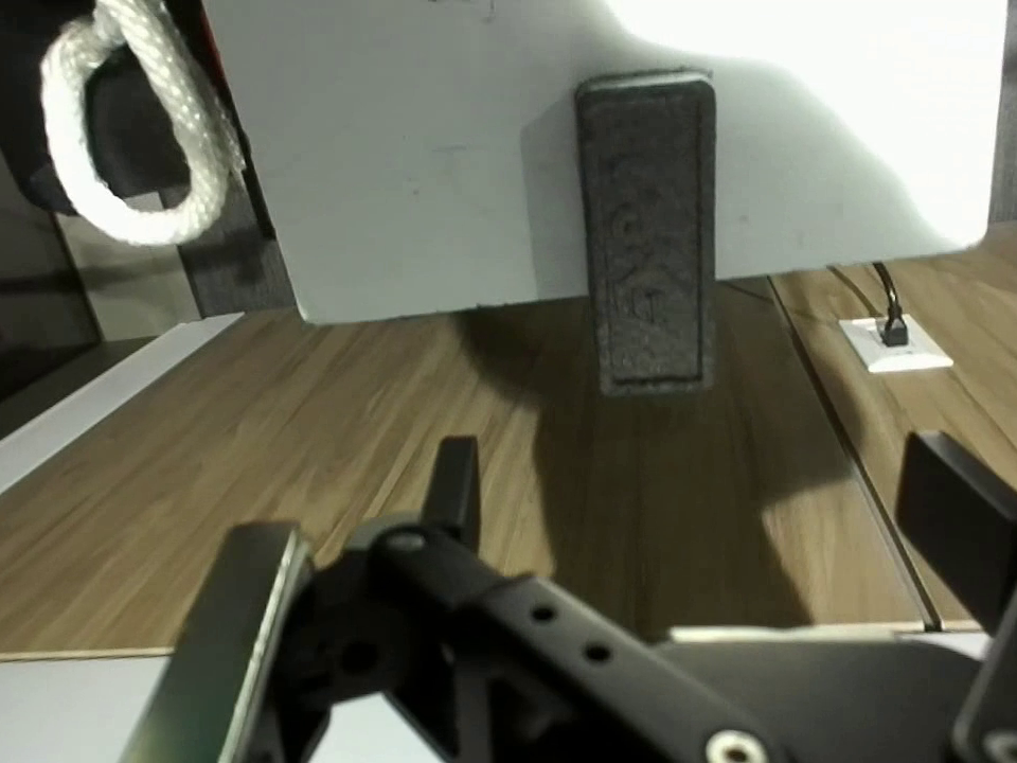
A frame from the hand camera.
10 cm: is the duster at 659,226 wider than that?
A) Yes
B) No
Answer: B
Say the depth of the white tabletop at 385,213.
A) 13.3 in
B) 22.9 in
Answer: A
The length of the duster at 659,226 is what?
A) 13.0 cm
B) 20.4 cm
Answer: A
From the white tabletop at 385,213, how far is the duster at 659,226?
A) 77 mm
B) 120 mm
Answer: B
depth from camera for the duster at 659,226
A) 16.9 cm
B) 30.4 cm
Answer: B
